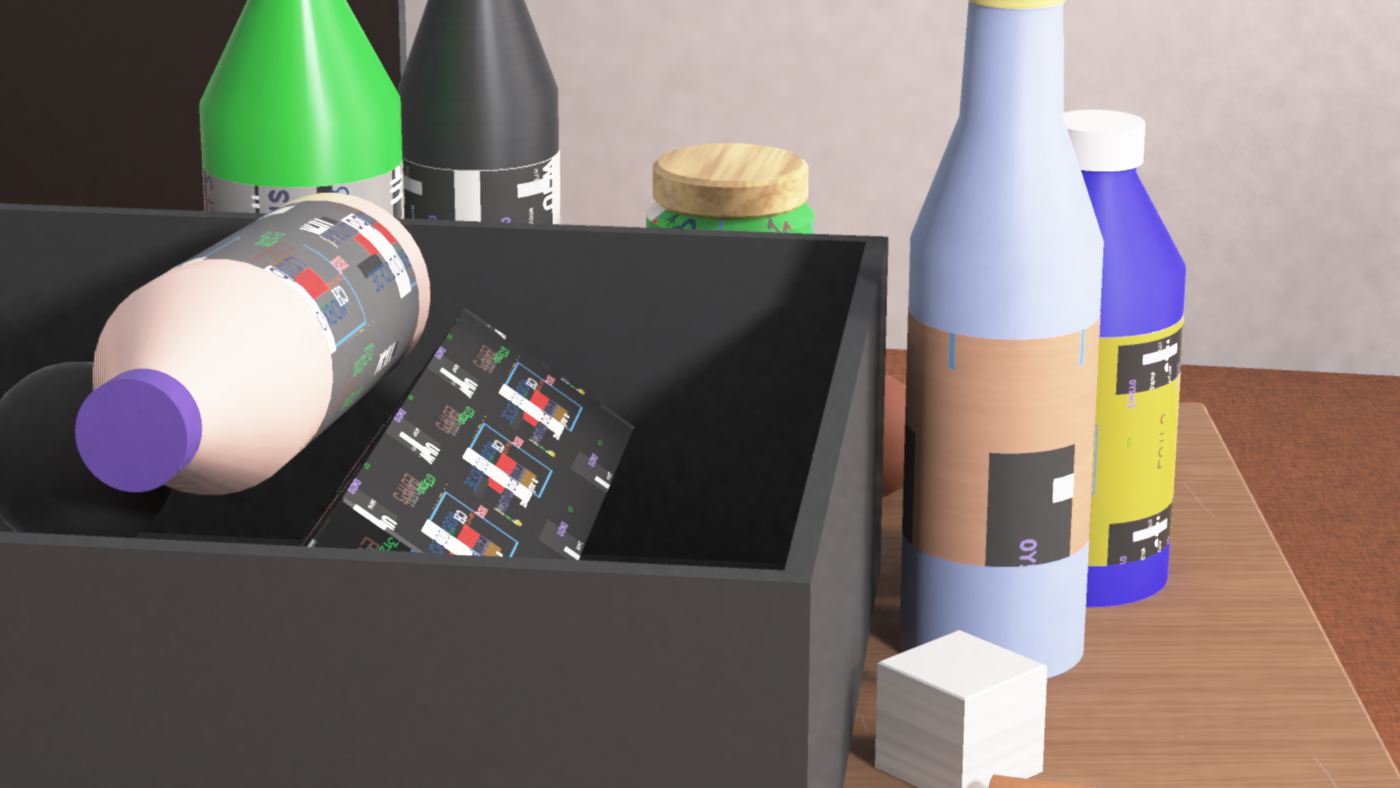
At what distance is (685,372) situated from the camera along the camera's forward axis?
1.03 meters

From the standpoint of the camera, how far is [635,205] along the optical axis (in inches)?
159.44

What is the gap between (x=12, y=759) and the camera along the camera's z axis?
771 mm

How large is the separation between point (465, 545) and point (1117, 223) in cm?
27.6

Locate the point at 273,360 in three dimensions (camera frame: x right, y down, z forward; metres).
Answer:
(-0.116, -0.009, 0.822)

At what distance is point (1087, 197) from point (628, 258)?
0.17 m

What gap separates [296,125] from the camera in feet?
3.36

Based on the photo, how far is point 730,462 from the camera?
3.395 ft

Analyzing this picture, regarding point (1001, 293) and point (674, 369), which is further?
point (674, 369)

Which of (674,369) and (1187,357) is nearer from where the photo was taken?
(674,369)

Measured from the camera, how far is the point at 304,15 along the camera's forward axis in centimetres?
102.9

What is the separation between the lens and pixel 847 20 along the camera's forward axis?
154.38 inches

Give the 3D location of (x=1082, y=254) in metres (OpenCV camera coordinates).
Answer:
(0.117, -0.043, 0.922)

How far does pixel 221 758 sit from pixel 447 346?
0.20m

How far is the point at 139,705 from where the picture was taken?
761 mm

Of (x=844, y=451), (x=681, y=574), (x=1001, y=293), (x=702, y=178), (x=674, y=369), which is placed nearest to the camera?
(x=681, y=574)

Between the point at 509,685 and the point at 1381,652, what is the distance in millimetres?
2501
